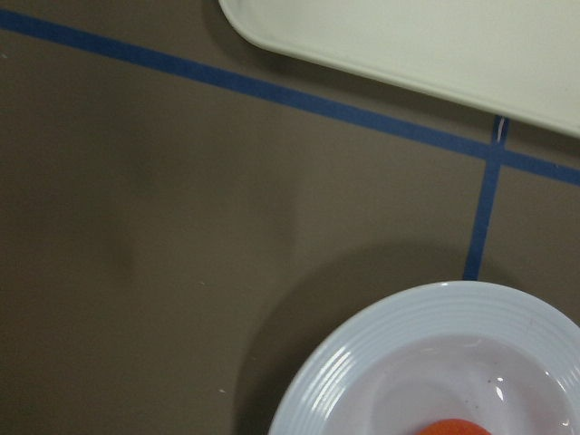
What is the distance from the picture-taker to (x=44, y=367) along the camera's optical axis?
0.753 feet

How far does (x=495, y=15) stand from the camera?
259 millimetres

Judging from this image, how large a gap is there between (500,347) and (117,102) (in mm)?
252

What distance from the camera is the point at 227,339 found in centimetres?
24.1

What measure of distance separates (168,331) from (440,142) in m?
0.196

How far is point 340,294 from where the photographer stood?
249 mm

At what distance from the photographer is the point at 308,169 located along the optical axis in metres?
0.247

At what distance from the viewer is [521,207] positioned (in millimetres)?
265

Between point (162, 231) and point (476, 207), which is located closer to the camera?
point (162, 231)

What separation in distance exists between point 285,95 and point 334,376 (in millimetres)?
157

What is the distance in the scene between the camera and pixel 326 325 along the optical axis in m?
0.249

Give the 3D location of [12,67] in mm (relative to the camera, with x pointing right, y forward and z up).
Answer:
(-150, 226, 82)

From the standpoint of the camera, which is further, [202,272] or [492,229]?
[492,229]

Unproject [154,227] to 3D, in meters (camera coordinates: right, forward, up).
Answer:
(-0.076, 0.236, -0.004)

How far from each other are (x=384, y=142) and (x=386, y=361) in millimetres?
125

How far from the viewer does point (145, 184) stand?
0.235 metres

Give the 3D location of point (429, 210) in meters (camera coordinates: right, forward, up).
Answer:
(0.084, 0.257, 0.006)

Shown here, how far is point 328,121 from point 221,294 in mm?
118

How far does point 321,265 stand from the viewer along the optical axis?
0.248 metres

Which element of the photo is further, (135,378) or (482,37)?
(482,37)

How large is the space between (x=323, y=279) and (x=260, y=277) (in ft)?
0.123
